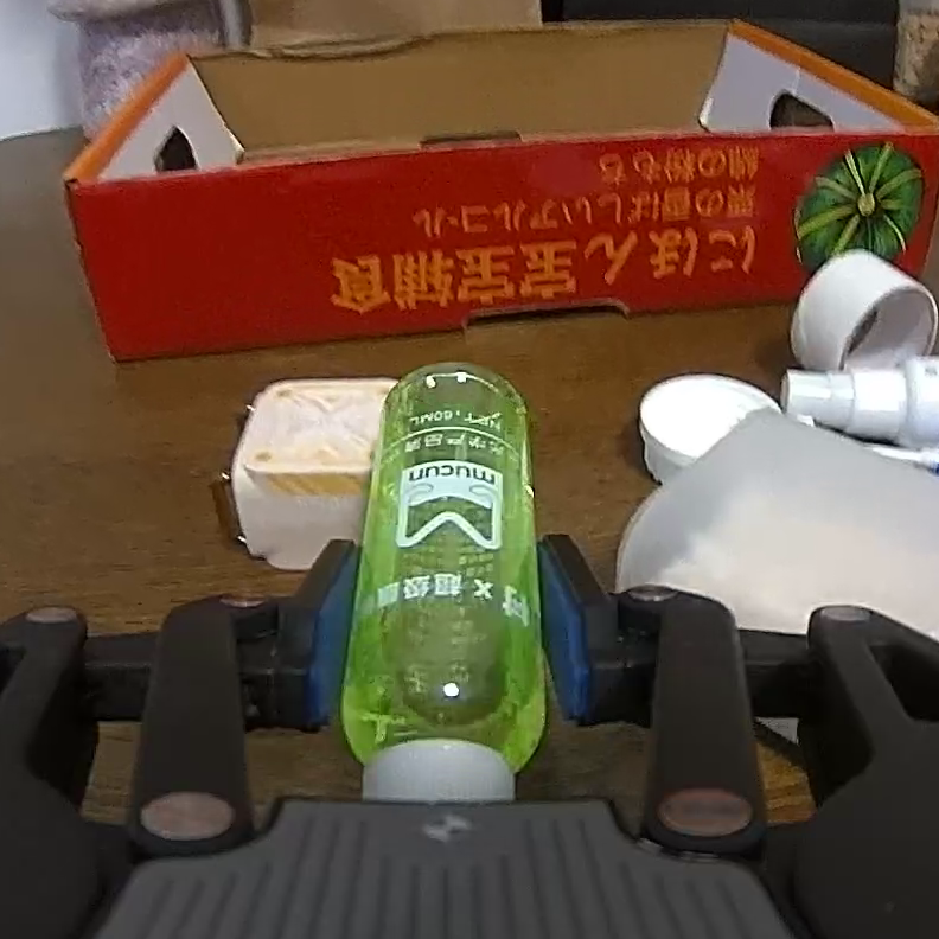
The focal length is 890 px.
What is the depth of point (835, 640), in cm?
9.0
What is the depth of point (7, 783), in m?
0.058
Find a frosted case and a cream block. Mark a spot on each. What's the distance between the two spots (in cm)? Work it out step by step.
Frosted case: at (834, 557), depth ≈ 15.6 cm
Cream block: at (294, 455), depth ≈ 20.6 cm
Difference in the image plane ≈ 11.2 cm
Depth difference = 20.6 - 15.6 = 5.0 cm
Distance = √(difference in the image plane² + depth difference²) = √(11.2² + 5.0²) = 12.3 cm
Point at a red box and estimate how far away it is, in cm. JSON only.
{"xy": [503, 249], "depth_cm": 30.2}
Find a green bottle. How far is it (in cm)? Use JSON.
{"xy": [448, 532], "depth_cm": 14.0}
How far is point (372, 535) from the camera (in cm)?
14.7
